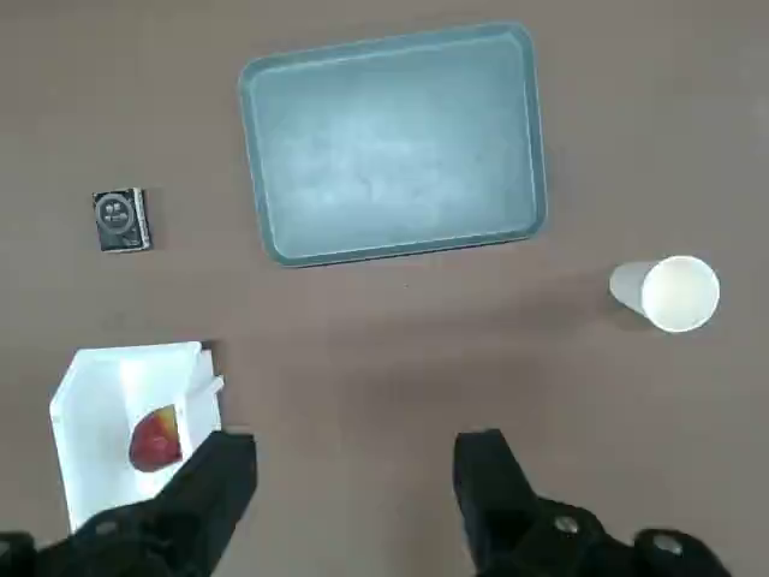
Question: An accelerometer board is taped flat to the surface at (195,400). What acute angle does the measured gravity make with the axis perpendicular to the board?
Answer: About 85°.

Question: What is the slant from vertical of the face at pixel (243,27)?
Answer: About 90°.

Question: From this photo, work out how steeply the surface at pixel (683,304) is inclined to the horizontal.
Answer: About 4°.

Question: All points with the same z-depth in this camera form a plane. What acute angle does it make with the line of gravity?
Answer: About 83°.

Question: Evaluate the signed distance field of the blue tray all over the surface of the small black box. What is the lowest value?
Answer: About 0.13m.

